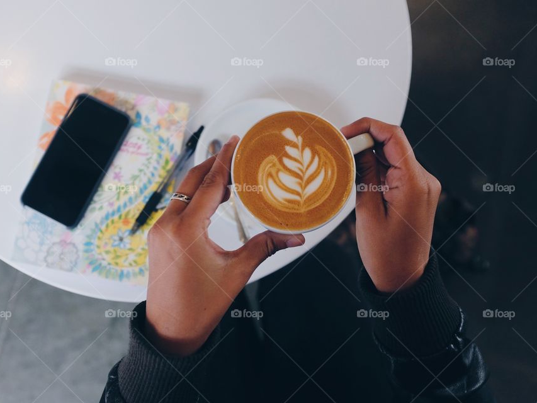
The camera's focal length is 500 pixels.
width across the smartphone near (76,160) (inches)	2.5
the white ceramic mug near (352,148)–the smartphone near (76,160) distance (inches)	10.8
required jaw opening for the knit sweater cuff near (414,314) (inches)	3.7
